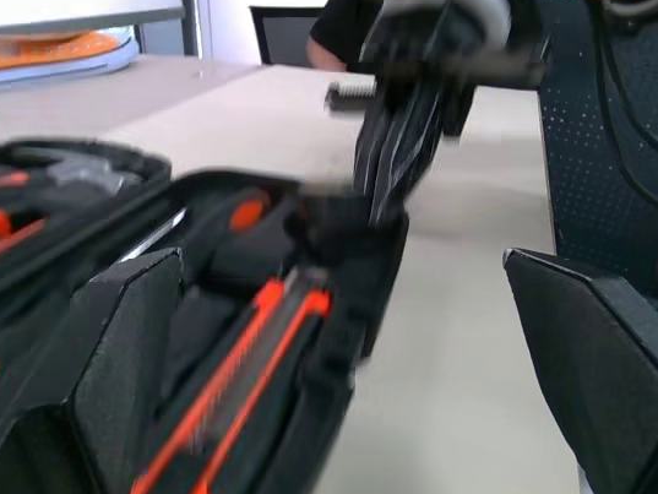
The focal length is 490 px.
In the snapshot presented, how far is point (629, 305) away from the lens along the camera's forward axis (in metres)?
0.074

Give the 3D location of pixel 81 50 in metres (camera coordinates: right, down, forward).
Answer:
(-0.330, -0.263, 0.623)

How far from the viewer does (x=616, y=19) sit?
0.300m

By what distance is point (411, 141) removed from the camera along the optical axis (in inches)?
8.73

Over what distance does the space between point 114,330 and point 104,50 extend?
0.701 meters

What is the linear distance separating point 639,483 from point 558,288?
3.2 centimetres

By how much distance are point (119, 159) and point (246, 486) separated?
240mm

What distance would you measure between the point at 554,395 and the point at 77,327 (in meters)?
0.079

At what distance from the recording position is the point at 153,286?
0.086m

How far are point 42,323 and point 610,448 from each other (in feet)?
0.571

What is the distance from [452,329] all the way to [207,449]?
11.6cm

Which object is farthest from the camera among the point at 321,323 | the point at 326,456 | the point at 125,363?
the point at 321,323

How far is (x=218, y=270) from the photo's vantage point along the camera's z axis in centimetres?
21.2

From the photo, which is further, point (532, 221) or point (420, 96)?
point (532, 221)

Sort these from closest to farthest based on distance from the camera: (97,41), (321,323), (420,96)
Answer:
(321,323) < (420,96) < (97,41)

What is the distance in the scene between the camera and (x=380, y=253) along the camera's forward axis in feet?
0.721

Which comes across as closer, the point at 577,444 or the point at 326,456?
the point at 577,444

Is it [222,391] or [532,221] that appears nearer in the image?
[222,391]

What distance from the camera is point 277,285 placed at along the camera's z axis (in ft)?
0.651

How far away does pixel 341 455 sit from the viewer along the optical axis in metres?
0.152

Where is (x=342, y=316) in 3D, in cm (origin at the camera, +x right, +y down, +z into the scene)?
(0.5, 2.6, 18.1)

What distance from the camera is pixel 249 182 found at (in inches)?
10.90

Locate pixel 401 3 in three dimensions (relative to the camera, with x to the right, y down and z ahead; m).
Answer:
(0.031, -0.105, 0.208)
